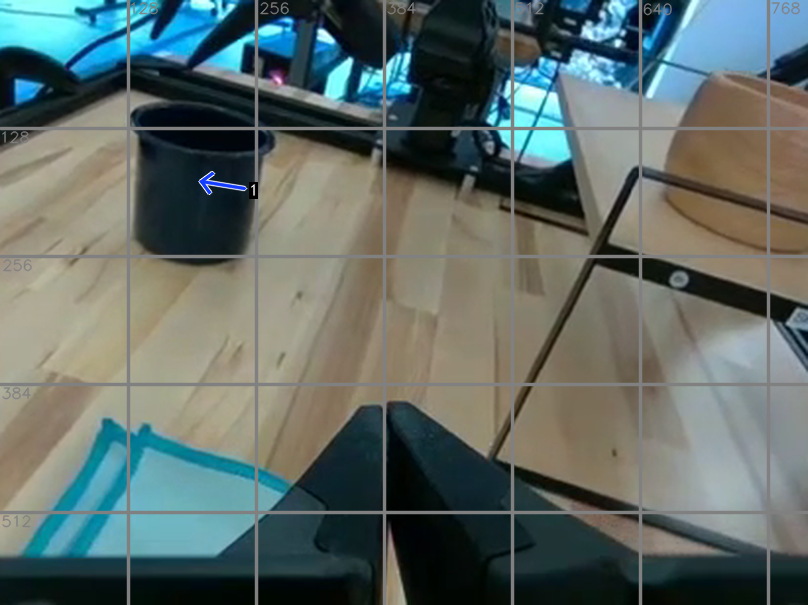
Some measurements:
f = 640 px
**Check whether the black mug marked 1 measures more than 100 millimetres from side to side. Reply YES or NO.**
NO

